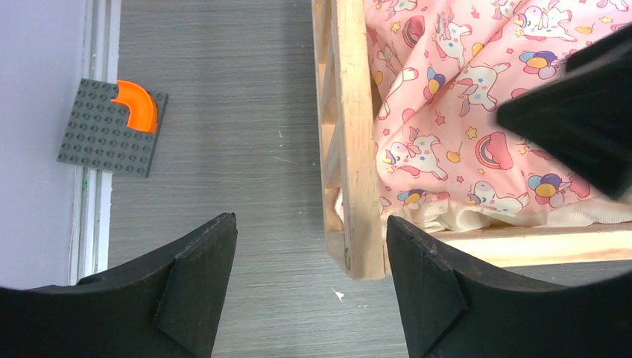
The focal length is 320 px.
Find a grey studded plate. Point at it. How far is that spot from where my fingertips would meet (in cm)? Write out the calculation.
Where the fingertips would meet: at (310, 219), depth: about 14.9 cm
Grey studded plate: at (104, 137), depth: about 46.1 cm
Forward = object depth - fingertip depth = 46.1 - 14.9 = 31.2 cm
Right of the fingertips: about -30.2 cm
Down from the fingertips: about -8.1 cm
Distance = sqrt(forward^2 + right^2 + down^2) = sqrt(31.2^2 + (-30.2)^2 + (-8.1)^2) = 44.2 cm
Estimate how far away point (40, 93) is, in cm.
43.3
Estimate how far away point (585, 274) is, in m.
0.469
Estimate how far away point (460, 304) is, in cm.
7.4
